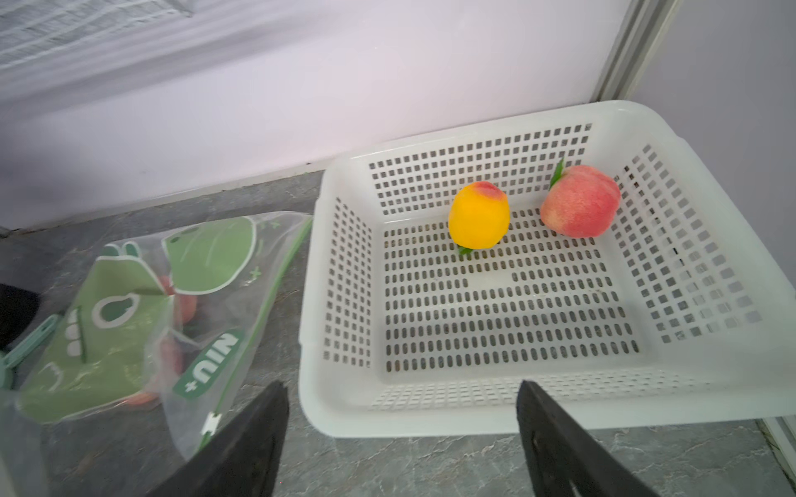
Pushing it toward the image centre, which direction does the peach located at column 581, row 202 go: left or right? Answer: left
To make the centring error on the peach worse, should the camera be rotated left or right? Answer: left
